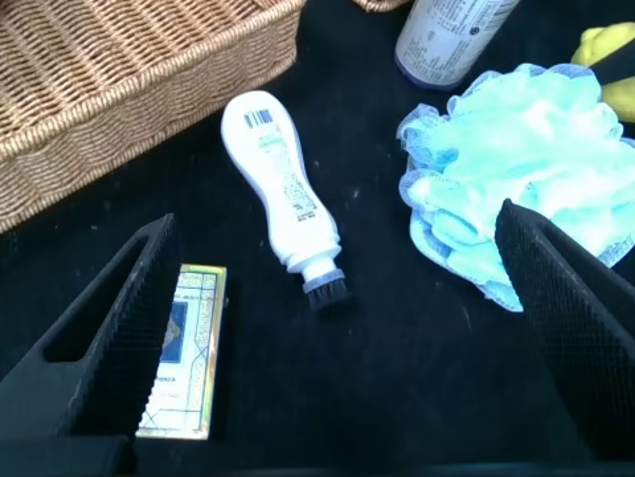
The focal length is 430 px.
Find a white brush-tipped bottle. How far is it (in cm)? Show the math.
Location: (261, 138)
Edge pixels: (241, 94), (336, 301)
Span in pixels = sqrt((336 - 241)**2 + (301 - 94)**2) = 228 px
Physical span ~ 14.8 cm
Distance from the camera = focal length * physical span / span in pixels = 430 * 14.8 / 228 = 27.9 cm
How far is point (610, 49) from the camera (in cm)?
32.1
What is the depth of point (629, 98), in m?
0.32
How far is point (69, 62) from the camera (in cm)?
29.8
